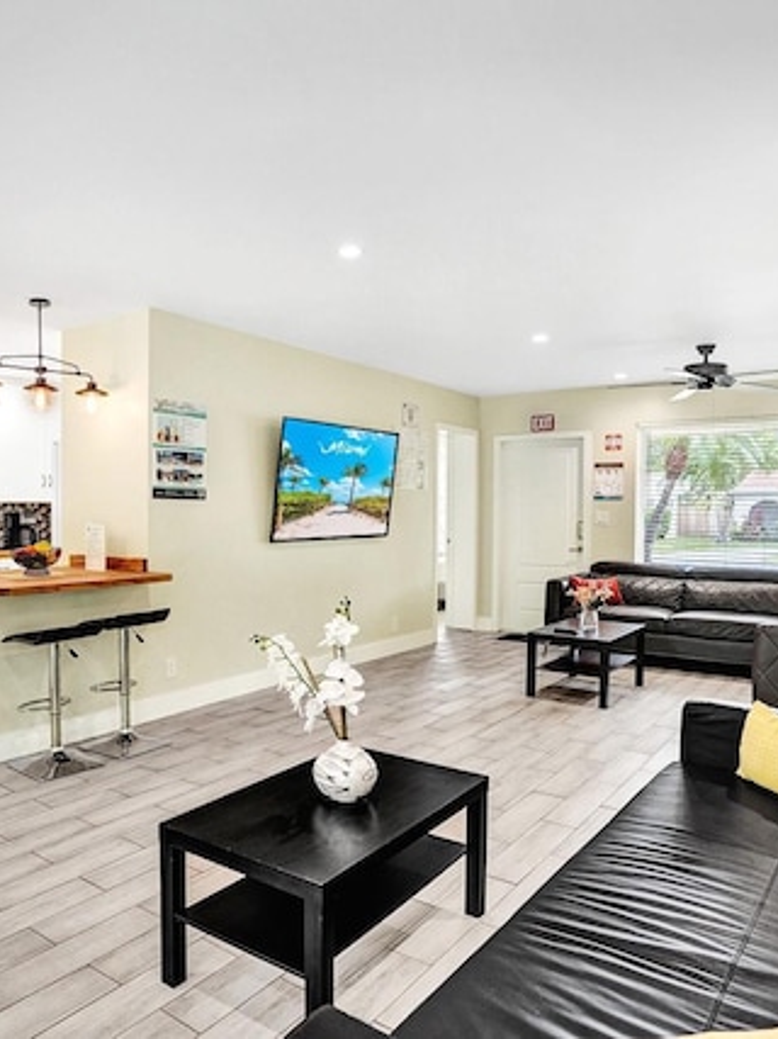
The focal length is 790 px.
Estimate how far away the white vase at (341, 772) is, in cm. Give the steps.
Endpoints: (311, 773), (379, 773)
True size ≈ 19.8 cm
Apparent size = 379 - 311 = 68 px
Depth = focal length · true size / apparent size = 790 · 19.8 / 68 = 230.0 cm
